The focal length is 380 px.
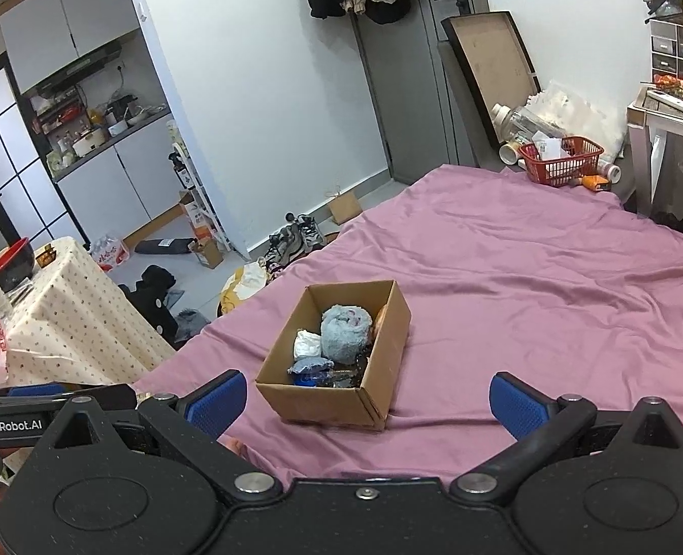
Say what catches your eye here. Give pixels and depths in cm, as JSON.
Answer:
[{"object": "box", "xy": [334, 354], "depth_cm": 51.9}]

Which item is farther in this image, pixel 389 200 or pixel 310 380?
pixel 389 200

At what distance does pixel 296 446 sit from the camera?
47.0 cm

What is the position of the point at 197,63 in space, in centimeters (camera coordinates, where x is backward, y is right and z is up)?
(-124.1, -57.9, 83.8)

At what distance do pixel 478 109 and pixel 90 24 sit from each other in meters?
2.548

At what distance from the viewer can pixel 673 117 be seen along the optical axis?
44.5 cm

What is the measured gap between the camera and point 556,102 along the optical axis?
932 mm

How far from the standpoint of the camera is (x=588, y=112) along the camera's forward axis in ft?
2.880

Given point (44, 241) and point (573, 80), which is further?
point (44, 241)

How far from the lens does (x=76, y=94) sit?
80.30 inches

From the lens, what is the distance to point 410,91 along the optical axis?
155.0 centimetres

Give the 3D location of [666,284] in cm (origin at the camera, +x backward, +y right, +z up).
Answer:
(-44.2, 51.9, -0.9)

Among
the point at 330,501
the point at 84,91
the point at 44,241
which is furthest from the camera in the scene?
the point at 44,241

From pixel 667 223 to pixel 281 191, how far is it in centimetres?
153.9

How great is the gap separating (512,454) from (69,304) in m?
0.808

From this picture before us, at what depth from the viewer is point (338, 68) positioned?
1.597 metres

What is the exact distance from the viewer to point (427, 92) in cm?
147.8

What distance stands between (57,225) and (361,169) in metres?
2.380
